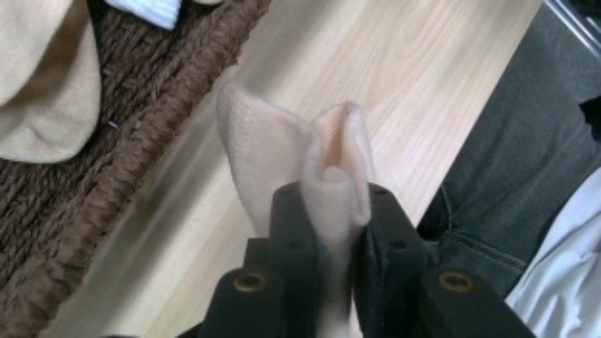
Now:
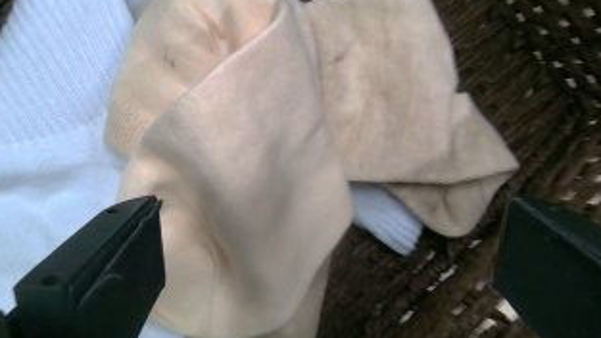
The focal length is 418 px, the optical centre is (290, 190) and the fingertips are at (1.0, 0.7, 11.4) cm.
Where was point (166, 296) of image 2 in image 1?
out of view
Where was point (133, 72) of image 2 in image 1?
out of view
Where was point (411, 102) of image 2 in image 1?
out of view
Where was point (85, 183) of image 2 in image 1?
out of view
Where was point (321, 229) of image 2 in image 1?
out of view
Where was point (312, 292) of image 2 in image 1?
[84, 74]
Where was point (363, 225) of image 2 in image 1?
[120, 4]
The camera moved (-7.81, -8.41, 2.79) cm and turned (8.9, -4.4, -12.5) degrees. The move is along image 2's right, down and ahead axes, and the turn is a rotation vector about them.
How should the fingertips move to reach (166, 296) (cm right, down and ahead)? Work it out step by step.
Same point in image 1: out of view, so can't triangulate
Estimated depth ~ 14.8 cm
Right of the camera = (x - centre x) * depth / focal length = (166 - 290) * 14.8 / 418 = -4.4 cm
Down from the camera = (y - centre y) * depth / focal length = (296 - 190) * 14.8 / 418 = 3.8 cm
Offset = (right, down, depth) - fingertips = (-4.4, 3.8, 14.8) - (1.0, 0.7, 11.4) = (-5.4, 3.1, 3.4) cm
Between the fingers? no
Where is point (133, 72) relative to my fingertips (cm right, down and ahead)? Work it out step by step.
Same point in image 1: out of view, so can't triangulate
Estimated depth ~ 14.1 cm
Right of the camera = (x - centre x) * depth / focal length = (133 - 290) * 14.1 / 418 = -5.3 cm
Down from the camera = (y - centre y) * depth / focal length = (72 - 190) * 14.1 / 418 = -4.0 cm
Offset = (right, down, depth) - fingertips = (-5.3, -4.0, 14.1) - (1.0, 0.7, 11.4) = (-6.3, -4.7, 2.7) cm
Between the fingers? no
